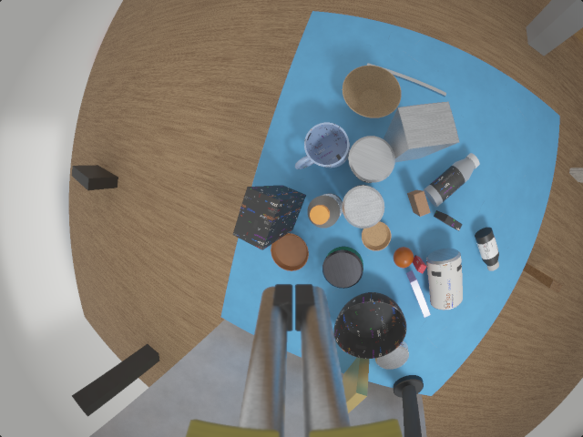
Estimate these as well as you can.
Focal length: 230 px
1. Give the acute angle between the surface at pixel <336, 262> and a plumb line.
90°
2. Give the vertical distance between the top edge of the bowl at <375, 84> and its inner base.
5 centimeters
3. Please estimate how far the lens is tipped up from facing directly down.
20°
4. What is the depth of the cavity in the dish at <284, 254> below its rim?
1 centimeter
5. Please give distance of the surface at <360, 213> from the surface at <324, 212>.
5 centimeters
